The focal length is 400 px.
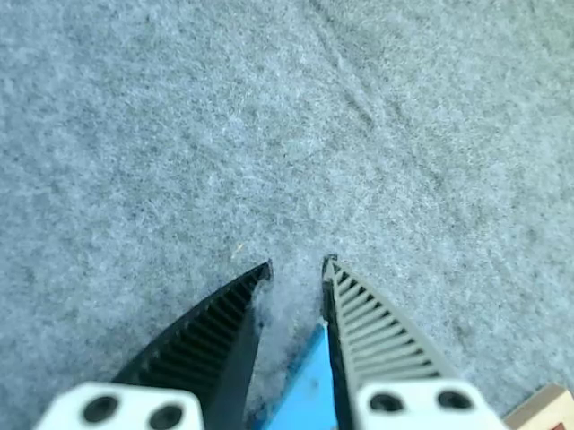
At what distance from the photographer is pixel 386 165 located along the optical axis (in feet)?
0.513

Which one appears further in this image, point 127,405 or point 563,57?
point 563,57

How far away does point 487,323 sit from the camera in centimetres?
16.5

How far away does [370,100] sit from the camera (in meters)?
0.156

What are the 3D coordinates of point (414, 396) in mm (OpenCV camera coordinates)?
(23, 32, 73)

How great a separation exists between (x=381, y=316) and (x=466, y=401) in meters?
0.029

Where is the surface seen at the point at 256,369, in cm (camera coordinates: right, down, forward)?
(-1.0, 5.3, 13.9)

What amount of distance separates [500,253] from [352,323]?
0.335ft

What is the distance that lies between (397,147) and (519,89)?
0.065 meters

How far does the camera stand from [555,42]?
0.595ft

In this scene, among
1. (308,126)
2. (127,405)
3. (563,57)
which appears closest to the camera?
(127,405)

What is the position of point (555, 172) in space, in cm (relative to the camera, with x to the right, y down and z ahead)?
(11.7, -1.8, 17.7)

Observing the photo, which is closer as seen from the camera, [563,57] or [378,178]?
[378,178]

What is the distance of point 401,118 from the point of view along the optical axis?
0.521ft

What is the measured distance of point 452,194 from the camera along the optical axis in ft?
0.536

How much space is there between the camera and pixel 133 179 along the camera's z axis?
0.133 meters

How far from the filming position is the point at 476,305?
0.164m

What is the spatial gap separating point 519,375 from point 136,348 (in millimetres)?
151

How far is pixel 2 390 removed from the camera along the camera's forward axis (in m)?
0.119

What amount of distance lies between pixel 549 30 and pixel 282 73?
0.417ft

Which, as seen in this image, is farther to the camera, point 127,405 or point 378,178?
point 378,178

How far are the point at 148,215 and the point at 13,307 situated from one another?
4.7cm

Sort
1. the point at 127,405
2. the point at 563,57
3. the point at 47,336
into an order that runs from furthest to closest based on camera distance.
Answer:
the point at 563,57
the point at 47,336
the point at 127,405
